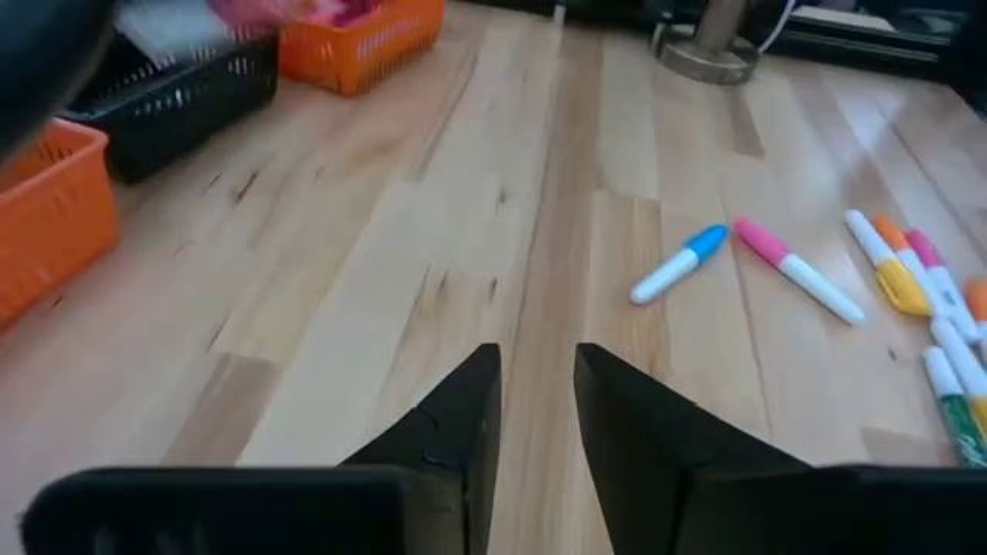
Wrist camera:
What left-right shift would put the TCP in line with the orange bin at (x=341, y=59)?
left 12.3 cm

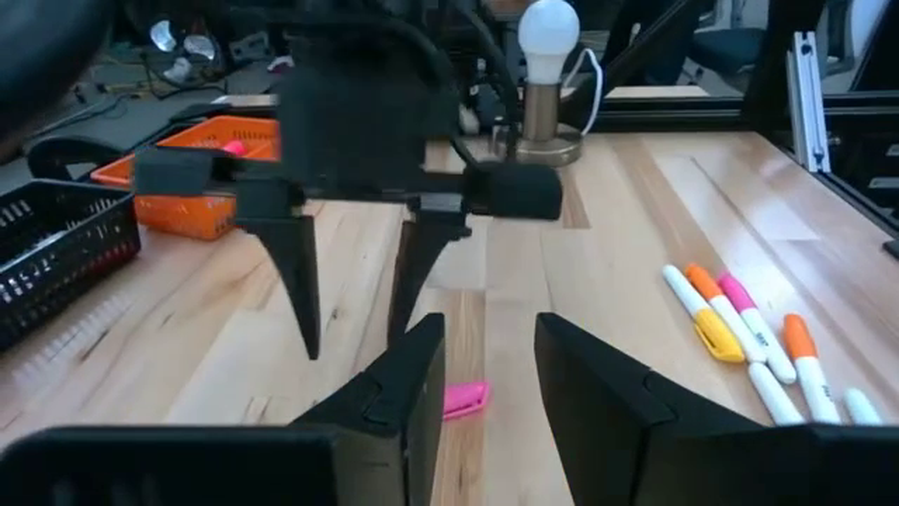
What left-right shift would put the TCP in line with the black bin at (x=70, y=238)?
left 27.4 cm

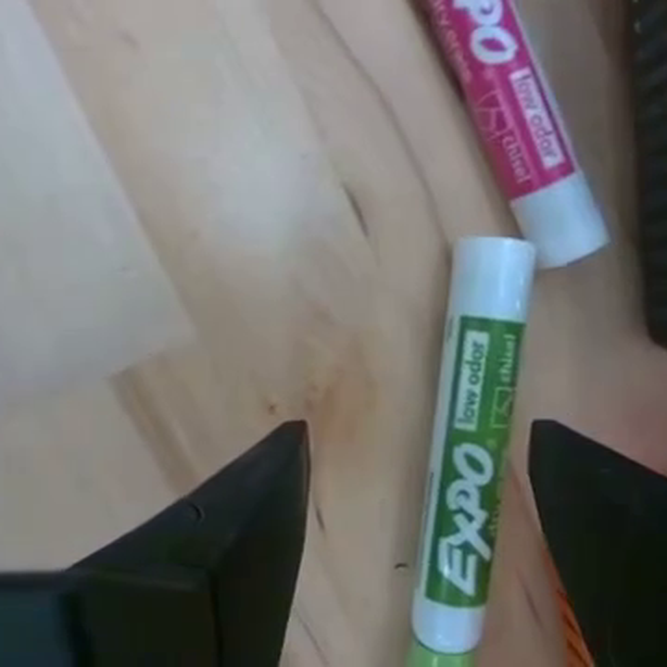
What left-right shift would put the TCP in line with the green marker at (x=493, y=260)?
right 1.8 cm

